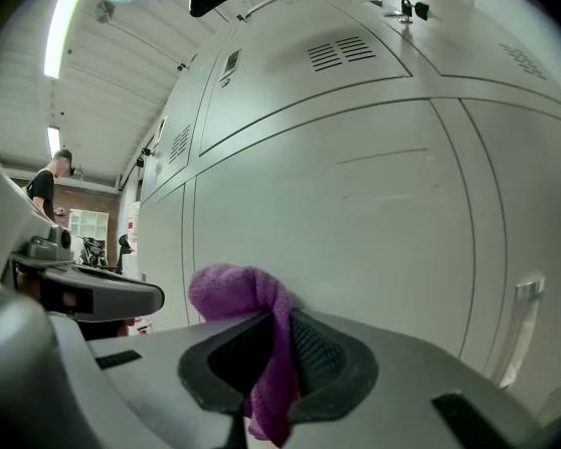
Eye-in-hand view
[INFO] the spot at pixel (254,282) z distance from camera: 4.2in
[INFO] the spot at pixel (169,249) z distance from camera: 8.1in
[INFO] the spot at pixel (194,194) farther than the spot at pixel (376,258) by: 3.9in
